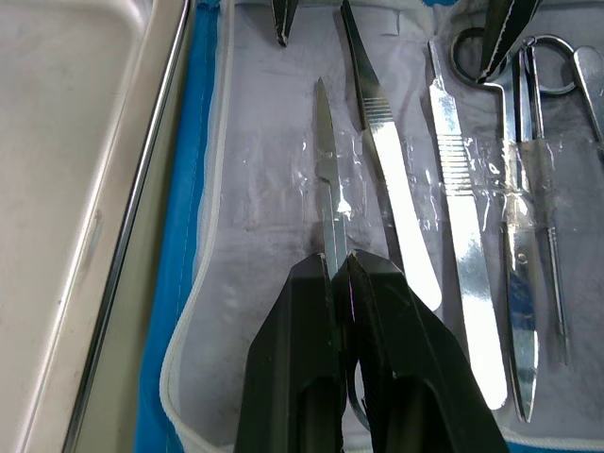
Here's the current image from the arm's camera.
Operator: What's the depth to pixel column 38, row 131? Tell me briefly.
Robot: Estimated at 0.145m.
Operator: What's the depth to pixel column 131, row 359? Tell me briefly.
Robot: Estimated at 0.120m.
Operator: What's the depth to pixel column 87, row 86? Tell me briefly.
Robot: Estimated at 0.149m.
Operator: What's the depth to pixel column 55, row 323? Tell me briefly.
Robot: Estimated at 0.126m.
